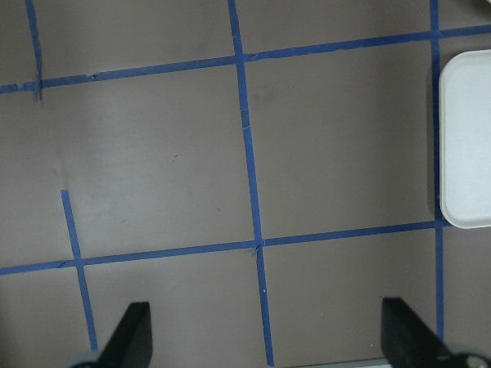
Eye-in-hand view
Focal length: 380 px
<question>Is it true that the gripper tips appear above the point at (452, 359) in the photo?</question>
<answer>yes</answer>
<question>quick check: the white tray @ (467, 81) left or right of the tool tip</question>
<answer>right</answer>
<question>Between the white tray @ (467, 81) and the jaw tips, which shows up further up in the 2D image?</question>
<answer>the white tray @ (467, 81)</answer>
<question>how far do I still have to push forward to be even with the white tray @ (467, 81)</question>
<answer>32.8 centimetres</answer>
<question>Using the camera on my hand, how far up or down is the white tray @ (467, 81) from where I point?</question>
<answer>up 13.5 centimetres</answer>
